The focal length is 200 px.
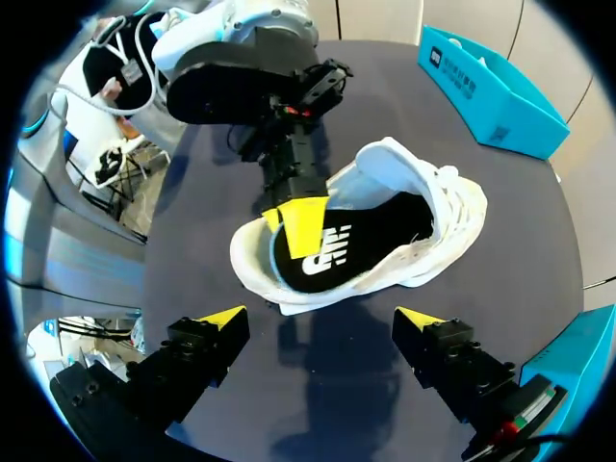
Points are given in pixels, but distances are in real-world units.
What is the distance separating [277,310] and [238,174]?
215 millimetres

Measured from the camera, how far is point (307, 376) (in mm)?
196

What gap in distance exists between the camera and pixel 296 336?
0.699 feet

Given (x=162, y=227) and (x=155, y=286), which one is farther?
(x=162, y=227)

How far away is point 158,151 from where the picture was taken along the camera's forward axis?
143.8cm

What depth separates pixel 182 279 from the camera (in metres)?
0.25

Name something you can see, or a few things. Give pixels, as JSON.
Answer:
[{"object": "shoe", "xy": [437, 218]}]

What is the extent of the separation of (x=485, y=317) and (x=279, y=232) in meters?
0.28

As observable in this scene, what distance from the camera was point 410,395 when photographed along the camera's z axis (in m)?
0.17

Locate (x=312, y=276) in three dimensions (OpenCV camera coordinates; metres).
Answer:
(-0.007, 0.030, 0.150)

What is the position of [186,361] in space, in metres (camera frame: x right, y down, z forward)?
(-0.045, 0.042, 0.047)

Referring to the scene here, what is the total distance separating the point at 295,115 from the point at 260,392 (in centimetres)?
29.1

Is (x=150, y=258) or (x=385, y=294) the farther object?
(x=150, y=258)

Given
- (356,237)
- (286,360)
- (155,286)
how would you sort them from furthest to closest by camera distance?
(155,286) → (286,360) → (356,237)

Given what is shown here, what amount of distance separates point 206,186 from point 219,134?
13.0 cm

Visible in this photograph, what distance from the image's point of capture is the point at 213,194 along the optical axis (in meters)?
0.29

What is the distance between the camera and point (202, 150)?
328 millimetres

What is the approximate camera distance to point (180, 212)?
0.941 feet
